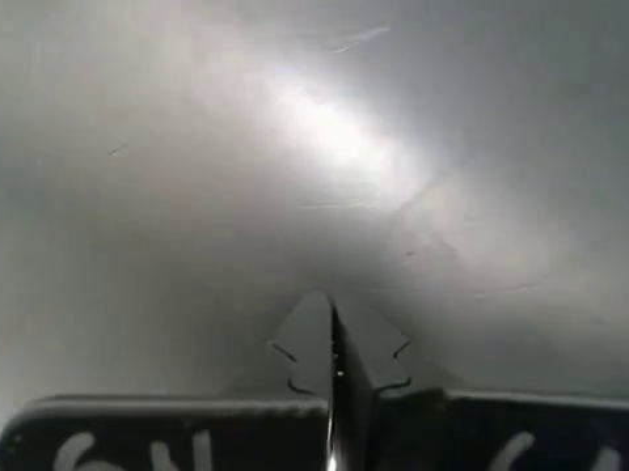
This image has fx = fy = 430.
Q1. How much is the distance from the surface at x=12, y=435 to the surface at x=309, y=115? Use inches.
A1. Somewhere around 4.8 inches.

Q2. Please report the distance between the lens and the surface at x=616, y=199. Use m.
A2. I'd estimate 0.131 metres.

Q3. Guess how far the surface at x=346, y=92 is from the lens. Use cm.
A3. Looks like 13.9 centimetres.

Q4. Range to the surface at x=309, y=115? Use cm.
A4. The depth is 14.0 centimetres.

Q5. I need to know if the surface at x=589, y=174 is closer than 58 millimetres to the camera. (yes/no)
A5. no

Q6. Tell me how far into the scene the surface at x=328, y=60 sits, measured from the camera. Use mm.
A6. 139 millimetres, roughly.

